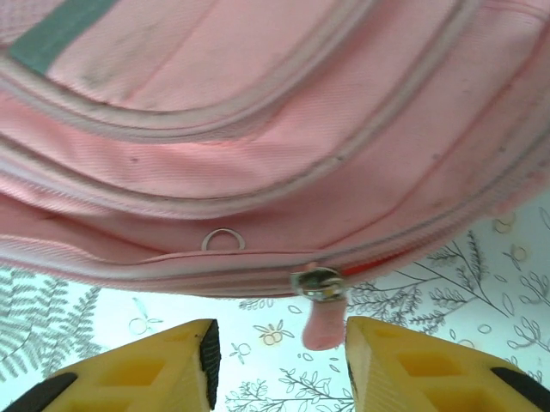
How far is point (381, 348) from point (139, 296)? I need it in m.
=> 0.127 m.
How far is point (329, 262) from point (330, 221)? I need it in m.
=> 0.017 m.
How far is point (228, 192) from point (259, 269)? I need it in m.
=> 0.027 m.
